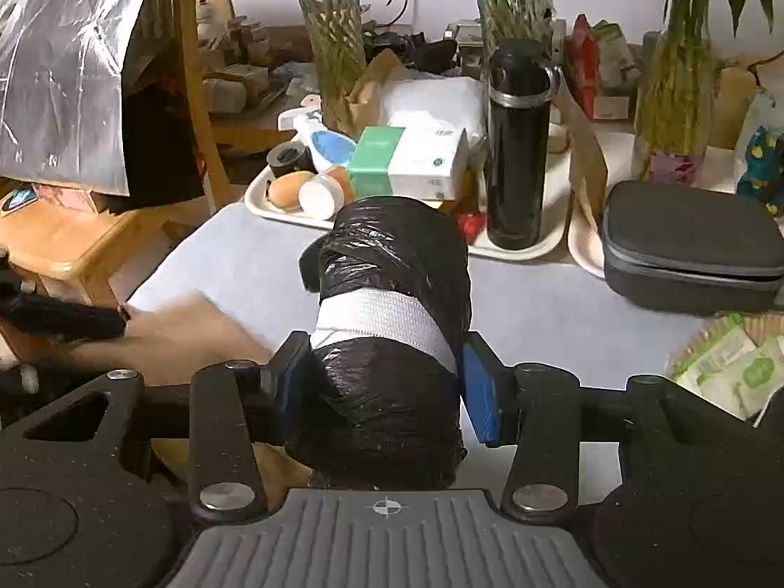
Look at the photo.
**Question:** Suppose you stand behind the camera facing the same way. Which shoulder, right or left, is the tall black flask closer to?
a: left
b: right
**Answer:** b

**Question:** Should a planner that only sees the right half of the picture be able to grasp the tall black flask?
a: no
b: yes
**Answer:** b

